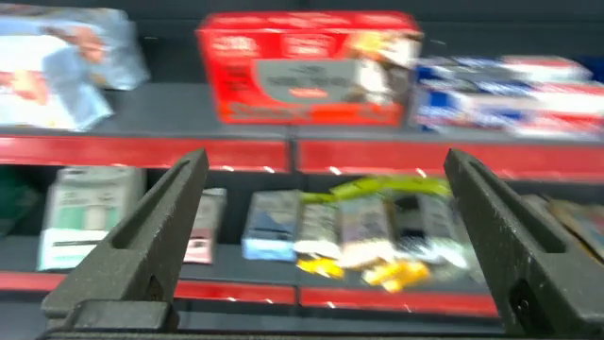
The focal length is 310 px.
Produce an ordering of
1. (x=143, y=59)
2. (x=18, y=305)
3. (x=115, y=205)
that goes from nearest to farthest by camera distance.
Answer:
(x=143, y=59) < (x=115, y=205) < (x=18, y=305)

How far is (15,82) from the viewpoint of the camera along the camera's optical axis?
0.37 metres

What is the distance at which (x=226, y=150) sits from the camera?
15.49 inches

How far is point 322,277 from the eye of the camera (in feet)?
2.25

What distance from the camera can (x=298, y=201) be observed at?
78.7cm

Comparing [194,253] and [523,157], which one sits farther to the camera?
[194,253]

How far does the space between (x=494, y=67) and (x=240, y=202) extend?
0.62 metres

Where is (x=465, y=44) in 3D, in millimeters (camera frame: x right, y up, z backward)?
(311, 239, -573)

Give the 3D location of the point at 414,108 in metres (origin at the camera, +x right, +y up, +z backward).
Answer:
(0.142, 0.079, -0.381)

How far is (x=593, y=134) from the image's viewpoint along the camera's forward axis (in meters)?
0.37

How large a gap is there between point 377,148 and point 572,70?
28.7 cm

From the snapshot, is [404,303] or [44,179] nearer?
[404,303]

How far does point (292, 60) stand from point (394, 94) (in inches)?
5.13

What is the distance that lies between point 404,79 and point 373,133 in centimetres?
7.2

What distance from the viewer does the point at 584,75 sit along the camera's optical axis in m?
0.41

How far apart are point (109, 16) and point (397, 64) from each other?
0.41 meters

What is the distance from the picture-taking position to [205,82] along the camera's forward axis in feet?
1.63

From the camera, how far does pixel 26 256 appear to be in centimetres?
74.5

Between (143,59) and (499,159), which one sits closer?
(499,159)

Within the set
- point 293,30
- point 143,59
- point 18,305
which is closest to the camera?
point 293,30

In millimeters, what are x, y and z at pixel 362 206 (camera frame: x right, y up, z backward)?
(150, -82, -736)

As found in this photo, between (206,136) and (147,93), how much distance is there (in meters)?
0.16

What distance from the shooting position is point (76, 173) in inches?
30.15
